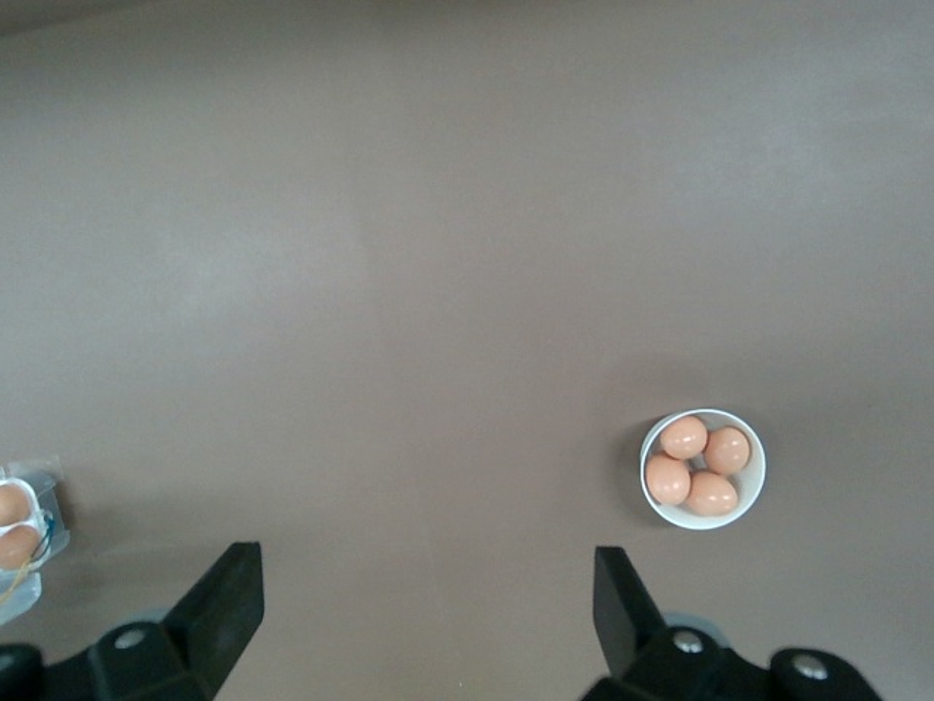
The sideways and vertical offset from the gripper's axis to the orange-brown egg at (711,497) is 0.24 m right and 0.12 m down.
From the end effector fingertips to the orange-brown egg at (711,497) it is 0.44 m.
